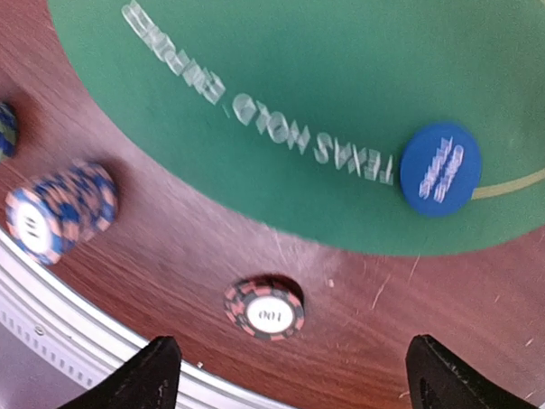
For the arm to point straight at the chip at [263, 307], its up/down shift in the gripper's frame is 3.9 centimeters down.
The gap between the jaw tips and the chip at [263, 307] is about 7.8 centimeters.
